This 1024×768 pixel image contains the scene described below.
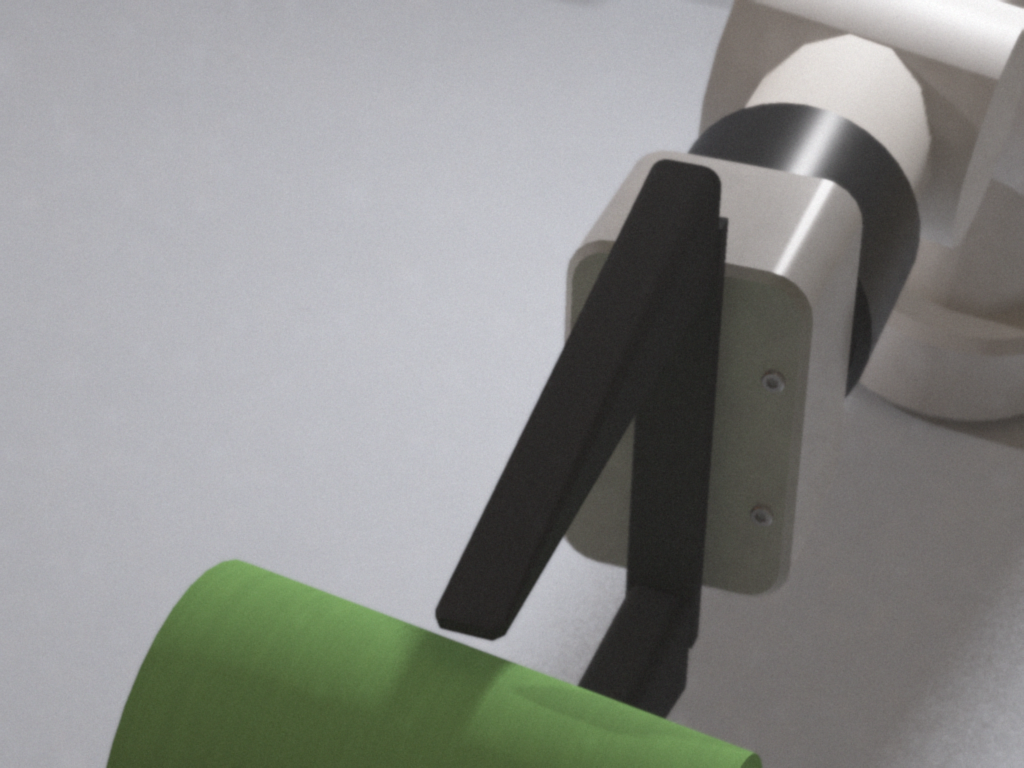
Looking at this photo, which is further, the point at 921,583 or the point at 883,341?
the point at 883,341

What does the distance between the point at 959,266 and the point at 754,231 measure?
14.08 inches

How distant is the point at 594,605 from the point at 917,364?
0.158m

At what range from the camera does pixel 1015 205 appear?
2.963 ft

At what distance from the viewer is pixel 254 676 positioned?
46.0 cm

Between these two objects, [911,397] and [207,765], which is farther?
[911,397]

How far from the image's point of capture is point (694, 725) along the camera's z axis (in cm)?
80.2

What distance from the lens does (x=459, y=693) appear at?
0.461 m

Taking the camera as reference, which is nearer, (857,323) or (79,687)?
(857,323)

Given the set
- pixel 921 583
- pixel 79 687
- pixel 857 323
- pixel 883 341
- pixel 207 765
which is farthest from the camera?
pixel 883 341

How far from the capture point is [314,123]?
1.035 meters

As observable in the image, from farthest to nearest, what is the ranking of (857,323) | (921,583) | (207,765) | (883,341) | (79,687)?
(883,341) > (921,583) > (79,687) > (857,323) > (207,765)

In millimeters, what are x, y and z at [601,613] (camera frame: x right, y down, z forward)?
(27, 69, 836)

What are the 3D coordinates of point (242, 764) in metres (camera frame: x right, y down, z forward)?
(-0.044, 0.062, 0.452)

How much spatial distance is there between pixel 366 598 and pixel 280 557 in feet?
0.100

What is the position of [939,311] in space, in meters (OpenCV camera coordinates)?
(0.143, -0.024, 0.927)

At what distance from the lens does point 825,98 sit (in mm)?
664

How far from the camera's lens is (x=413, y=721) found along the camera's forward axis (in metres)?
0.455

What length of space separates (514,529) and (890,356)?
0.470m

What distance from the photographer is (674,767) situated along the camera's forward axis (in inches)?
17.83

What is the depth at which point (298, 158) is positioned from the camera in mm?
1014

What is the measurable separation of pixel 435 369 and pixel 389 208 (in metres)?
0.096

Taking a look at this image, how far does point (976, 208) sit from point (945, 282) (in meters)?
0.190
